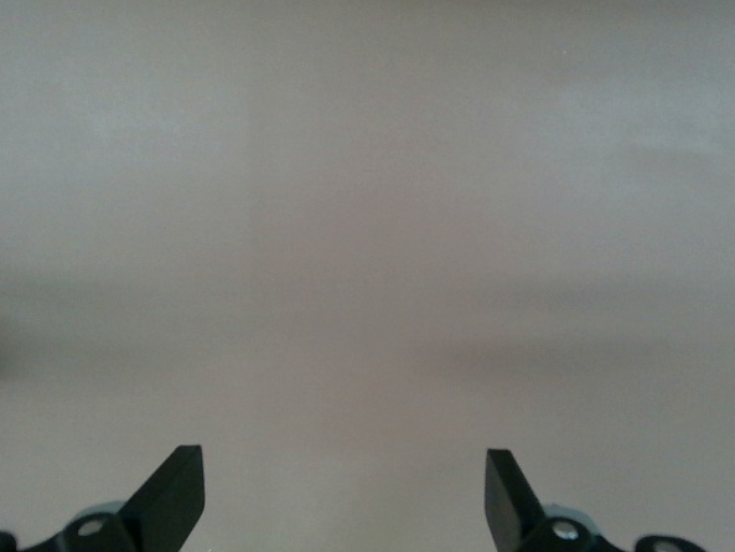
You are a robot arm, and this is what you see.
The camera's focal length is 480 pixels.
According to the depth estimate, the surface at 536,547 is 9.9 centimetres from the camera.
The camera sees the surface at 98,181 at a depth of 55.2 centimetres.
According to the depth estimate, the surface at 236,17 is 52.0 centimetres from the camera.
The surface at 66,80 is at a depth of 52.9 centimetres.
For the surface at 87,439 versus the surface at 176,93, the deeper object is the surface at 87,439.
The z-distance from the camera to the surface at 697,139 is 55.4 centimetres.
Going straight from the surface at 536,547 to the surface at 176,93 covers 56.2 centimetres.
